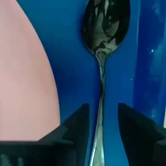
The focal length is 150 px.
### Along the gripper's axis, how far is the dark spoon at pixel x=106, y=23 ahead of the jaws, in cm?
1.7 centimeters.

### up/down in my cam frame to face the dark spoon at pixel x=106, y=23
Up.

